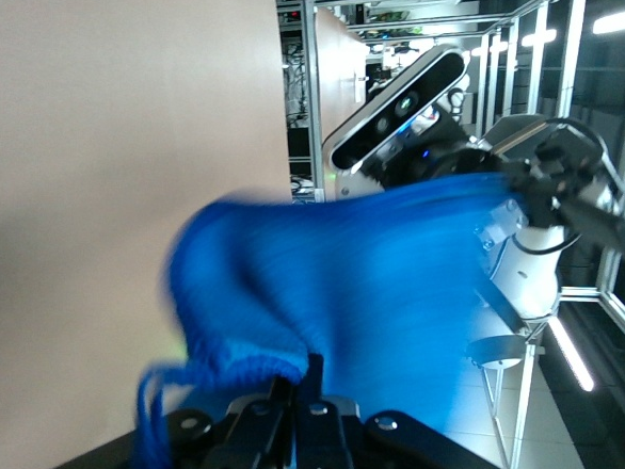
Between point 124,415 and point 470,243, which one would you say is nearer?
point 470,243

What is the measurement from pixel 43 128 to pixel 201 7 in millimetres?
533

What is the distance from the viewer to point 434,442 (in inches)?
3.99

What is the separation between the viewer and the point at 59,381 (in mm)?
532

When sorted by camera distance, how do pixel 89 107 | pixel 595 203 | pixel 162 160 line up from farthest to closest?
pixel 162 160 → pixel 89 107 → pixel 595 203

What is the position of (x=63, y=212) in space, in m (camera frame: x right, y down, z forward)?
(-0.320, -0.028, 0.539)

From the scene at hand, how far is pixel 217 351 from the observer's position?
0.133 m

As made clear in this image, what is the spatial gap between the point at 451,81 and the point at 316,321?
0.697ft

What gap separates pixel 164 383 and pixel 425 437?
0.252 ft

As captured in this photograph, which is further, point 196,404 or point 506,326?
point 506,326

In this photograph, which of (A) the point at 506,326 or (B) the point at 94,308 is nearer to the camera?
(A) the point at 506,326

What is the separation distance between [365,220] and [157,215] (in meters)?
0.639

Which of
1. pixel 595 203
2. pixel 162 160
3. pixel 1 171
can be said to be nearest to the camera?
pixel 595 203

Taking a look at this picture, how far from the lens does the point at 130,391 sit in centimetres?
66.9

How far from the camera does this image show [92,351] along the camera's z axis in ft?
1.929

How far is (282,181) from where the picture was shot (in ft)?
4.906

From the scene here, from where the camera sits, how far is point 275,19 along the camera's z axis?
1402 millimetres

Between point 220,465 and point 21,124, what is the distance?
53.1 centimetres

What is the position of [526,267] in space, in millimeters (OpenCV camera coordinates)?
(233, 35, 440)

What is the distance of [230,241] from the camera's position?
161 mm

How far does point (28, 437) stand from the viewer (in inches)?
19.25

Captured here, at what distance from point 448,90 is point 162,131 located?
0.601 meters

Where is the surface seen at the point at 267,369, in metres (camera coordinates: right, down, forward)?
(-0.015, 0.045, 0.138)
